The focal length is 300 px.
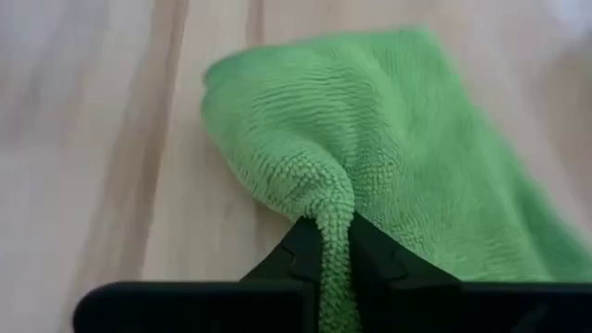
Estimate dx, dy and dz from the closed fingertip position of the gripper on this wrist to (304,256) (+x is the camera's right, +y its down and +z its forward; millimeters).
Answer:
(-9, 2, -41)

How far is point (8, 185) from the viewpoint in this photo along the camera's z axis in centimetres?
13.2

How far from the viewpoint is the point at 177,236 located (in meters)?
0.124

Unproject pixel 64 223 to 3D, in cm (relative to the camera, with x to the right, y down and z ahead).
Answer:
(-9.8, 2.3, 12.5)

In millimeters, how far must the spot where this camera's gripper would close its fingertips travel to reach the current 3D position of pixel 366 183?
20

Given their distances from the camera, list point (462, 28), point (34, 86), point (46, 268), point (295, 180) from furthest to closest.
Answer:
point (462, 28) → point (34, 86) → point (46, 268) → point (295, 180)

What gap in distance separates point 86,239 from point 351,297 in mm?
110

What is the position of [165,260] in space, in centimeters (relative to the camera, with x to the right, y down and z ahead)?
(-5.3, 3.7, 11.9)

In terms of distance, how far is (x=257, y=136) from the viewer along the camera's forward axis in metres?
0.105

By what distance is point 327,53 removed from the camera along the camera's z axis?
0.127m

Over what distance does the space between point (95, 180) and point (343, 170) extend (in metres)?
0.112

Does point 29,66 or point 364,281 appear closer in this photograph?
point 364,281

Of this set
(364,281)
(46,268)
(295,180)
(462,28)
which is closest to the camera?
(364,281)

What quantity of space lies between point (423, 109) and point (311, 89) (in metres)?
0.054

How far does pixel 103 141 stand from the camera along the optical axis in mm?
143

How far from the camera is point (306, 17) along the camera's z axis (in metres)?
0.188

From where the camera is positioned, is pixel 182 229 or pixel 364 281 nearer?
pixel 364 281

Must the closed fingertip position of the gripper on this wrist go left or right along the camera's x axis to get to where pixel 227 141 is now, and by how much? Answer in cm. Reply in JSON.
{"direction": "left", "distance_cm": 3.6}

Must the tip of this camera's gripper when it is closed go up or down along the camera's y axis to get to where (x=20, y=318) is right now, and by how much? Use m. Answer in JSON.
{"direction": "down", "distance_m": 0.036}

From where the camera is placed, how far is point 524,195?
0.125m

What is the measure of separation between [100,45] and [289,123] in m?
0.139

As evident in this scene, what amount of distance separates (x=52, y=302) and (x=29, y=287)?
0.038ft

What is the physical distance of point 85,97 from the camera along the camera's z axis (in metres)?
0.154

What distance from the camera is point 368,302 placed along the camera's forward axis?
0.067 metres

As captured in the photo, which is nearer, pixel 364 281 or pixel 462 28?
pixel 364 281

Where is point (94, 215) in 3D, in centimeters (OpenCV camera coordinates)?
(-8.6, 2.0, 12.7)

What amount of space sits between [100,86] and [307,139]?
125mm
